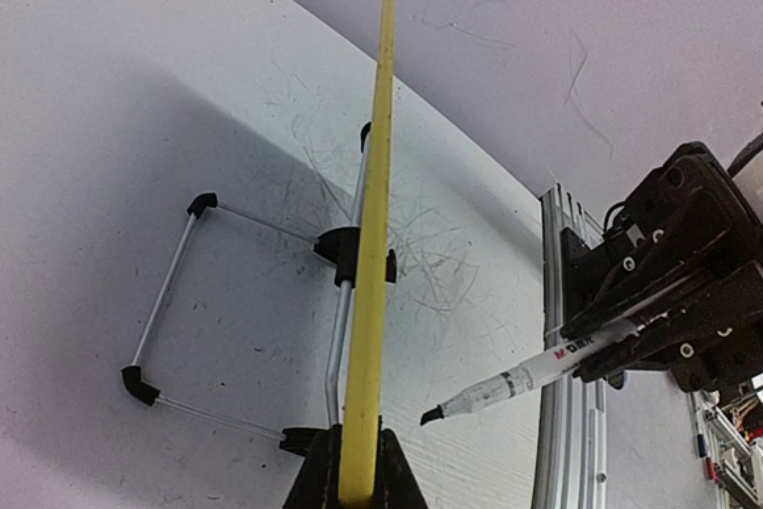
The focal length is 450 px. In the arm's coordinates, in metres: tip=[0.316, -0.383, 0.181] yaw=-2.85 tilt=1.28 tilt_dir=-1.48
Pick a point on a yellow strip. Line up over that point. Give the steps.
Yellow strip: at (368, 311)
Spot straight below the gripper: (192, 501)
Error right in the picture ≈ -0.016 m, after correcting for the viewing angle (in raw pixels, the point is right of the landing spot)
Error up in the picture ≈ 0.015 m
Picture right, in the arm's axes = (cos(yaw), sin(yaw)) = (cos(-2.85), sin(-2.85)) = (-0.958, -0.287)
Picture up, in the arm's axes = (-sin(yaw), cos(yaw)) = (0.287, -0.958)
Move = error right * picture right + error up * picture up = -0.016 * (-0.958, -0.287) + 0.015 * (0.287, -0.958) = (0.020, -0.010) m
New position = tip + move = (0.316, -0.383) + (0.020, -0.010) = (0.336, -0.393) m
Length of the move = sqrt(0.020^2 + (-0.010)^2) = 0.022 m
Lined up to begin with (within 0.02 m)? 0.022 >= 0.02, so no
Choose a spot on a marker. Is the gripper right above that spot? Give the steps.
Marker: at (561, 359)
Spot straight below the gripper: (192, 501)
Error right in the picture ≈ 0.061 m
Error up in the picture ≈ 0.027 m
Picture right, in the arm's axes = (cos(yaw), sin(yaw)) = (cos(-2.85), sin(-2.85)) = (-0.958, -0.287)
Picture up, in the arm's axes = (-sin(yaw), cos(yaw)) = (0.287, -0.958)
Move = error right * picture right + error up * picture up = 0.061 * (-0.958, -0.287) + 0.027 * (0.287, -0.958) = (-0.051, -0.043) m
New position = tip + move = (0.316, -0.383) + (-0.051, -0.043) = (0.265, -0.426) m
Length of the move = sqrt((-0.051)^2 + (-0.043)^2) = 0.067 m
Lined up (within 0.02 m)? 0.067 >= 0.02, so no
